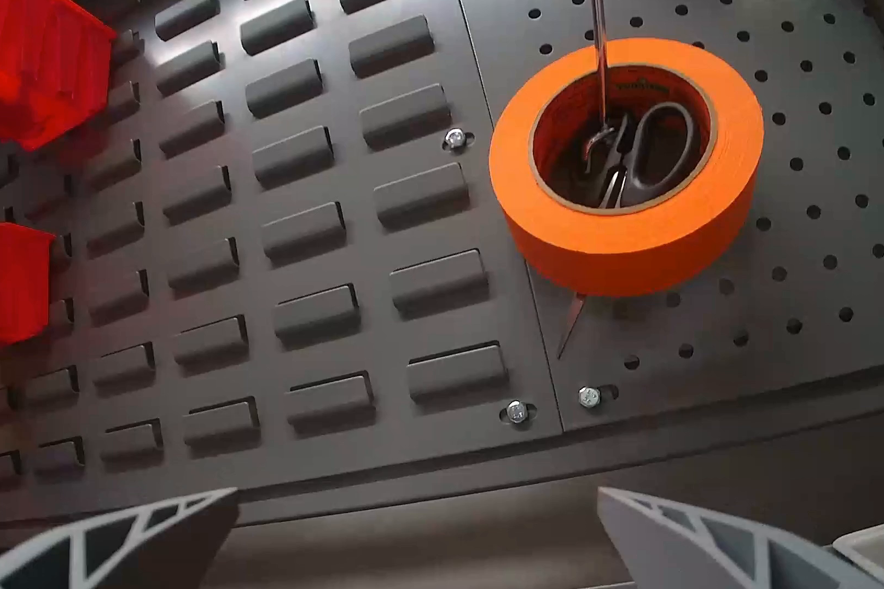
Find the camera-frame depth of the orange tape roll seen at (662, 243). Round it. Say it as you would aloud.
Nineteen centimetres
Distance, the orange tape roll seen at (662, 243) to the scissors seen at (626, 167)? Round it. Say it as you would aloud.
Five centimetres
